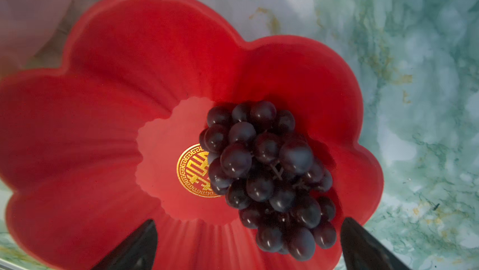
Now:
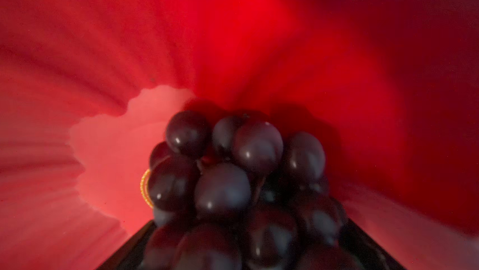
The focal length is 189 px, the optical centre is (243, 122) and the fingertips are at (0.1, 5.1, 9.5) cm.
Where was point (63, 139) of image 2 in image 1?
[133, 137]
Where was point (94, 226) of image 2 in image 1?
[144, 205]
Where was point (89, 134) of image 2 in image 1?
[148, 133]
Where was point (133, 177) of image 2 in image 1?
[171, 162]
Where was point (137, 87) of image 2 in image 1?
[178, 99]
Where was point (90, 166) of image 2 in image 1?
[146, 156]
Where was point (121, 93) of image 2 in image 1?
[170, 104]
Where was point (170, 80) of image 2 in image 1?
[196, 93]
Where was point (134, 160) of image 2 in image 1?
[173, 149]
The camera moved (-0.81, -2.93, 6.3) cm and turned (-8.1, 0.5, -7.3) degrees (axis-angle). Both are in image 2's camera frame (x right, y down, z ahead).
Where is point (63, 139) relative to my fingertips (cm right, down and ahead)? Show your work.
Match in image 1: (133, 137)
Lens distortion: small
Without the rotation = (133, 137) rotated by (8.1, -0.5, 7.3) degrees = (131, 96)
Parallax in x = 131 - 63 = 68 px
Pixels from centre = 131 - 243 = -112 px
Depth = (focal length * move right - pixels from centre * move ahead) / parallax = (189 * (-0.81) - (-112) * 6.3) / 68 = (-153.09 - (-705.6)) / 68 = 552.51 / 68 = 8.1 cm
Right of the camera = (x - centre x) * depth / focal length = (63 - 243) * 8.1 / 189 = -7.7 cm
Down from the camera = (y - centre y) * depth / focal length = (139 - 122) * 8.1 / 189 = 0.7 cm
Offset = (right, down, depth) - fingertips = (-7.7, 0.7, 8.1) - (0.1, 5.1, 9.5) = (-7.8, -4.4, -1.4) cm
Between the fingers? no
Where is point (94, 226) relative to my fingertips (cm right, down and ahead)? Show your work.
Match in image 1: (144, 205)
Lens distortion: small
Without the rotation = (144, 205) rotated by (8.1, -0.5, 7.3) degrees = (139, 163)
Parallax in y = 163 - 226 = -63 px
Pixels from centre = 163 - 122 = 41 px
Depth = (focal length * move down - pixels from centre * move ahead) / parallax = (189 * (-2.93) - 41 * 6.3) / (-63) = (-553.77 - 258.3) / (-63) = -812.07 / (-63) = 12.9 cm
Right of the camera: about -10.3 cm
Down from the camera: about 6.7 cm
Offset = (right, down, depth) - fingertips = (-10.3, 6.7, 12.9) - (0.1, 5.1, 9.5) = (-10.4, 1.6, 3.4) cm
Between the fingers? no
